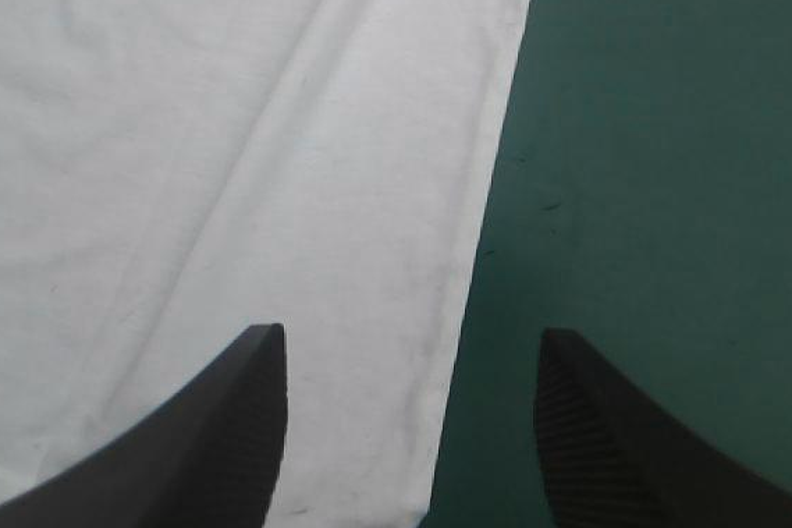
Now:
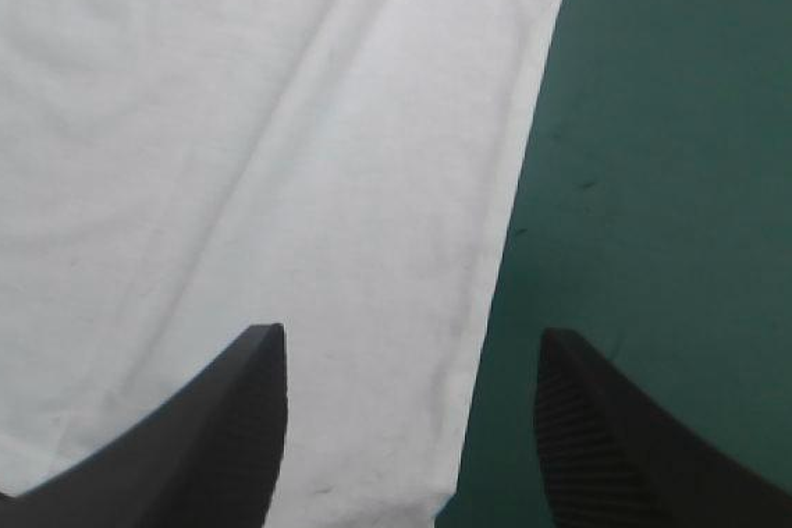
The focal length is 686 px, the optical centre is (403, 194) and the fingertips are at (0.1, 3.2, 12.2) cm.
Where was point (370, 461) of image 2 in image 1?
[346, 481]
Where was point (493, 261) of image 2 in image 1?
[463, 282]
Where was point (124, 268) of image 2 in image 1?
[103, 293]
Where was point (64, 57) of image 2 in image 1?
[44, 87]
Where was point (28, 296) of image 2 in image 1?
[8, 322]
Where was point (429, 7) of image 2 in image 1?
[398, 36]
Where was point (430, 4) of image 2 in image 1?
[399, 34]
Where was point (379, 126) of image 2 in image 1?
[351, 151]
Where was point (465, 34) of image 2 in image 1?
[433, 62]
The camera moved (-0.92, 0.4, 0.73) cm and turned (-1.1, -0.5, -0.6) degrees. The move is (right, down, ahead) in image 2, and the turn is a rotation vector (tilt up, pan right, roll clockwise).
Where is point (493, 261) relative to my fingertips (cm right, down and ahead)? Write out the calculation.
Same point in image 1: (463, 282)
Lens distortion: small
Corrected for the turn = (463, 282) rotated by (1.1, 0.5, 0.6) degrees = (468, 269)
Parallax in x = 468 − 493 = -25 px
Pixels from centre = 468 − 403 = 65 px
Depth = (focal length × move right − pixels from centre × move ahead) ÷ parallax = (686 × (-0.92) − 65 × 0.73) ÷ (-25) = (-631.12 − 47.45) ÷ (-25) = -678.57 ÷ (-25) = 27.1 cm
Right of the camera = (x − centre x) × depth ÷ focal length = (493 − 403) × 27.1 ÷ 686 = 3.6 cm
Down from the camera = (y − centre y) × depth ÷ focal length = (261 − 194) × 27.1 ÷ 686 = 2.6 cm
From the fingertips = (right, down, depth) − fingertips = (3.6, 2.6, 27.1) − (0.1, 3.2, 12.2) = (3.5, -0.6, 14.9) cm
Would the fingertips close on that exact spot? no
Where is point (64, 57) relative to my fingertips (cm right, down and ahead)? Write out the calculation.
Same point in image 1: (44, 87)
Lens distortion: small, but there's too little parallax to triangulate reliably
Depth ≈ 28.7 cm
Right of the camera ≈ -14.0 cm
Down from the camera ≈ -5.7 cm
From the fingertips = (right, down, depth) − fingertips = (-14.0, -5.7, 28.7) − (0.1, 3.2, 12.2) = (-14.1, -8.9, 16.5) cm
Would the fingertips close on that exact spot? no
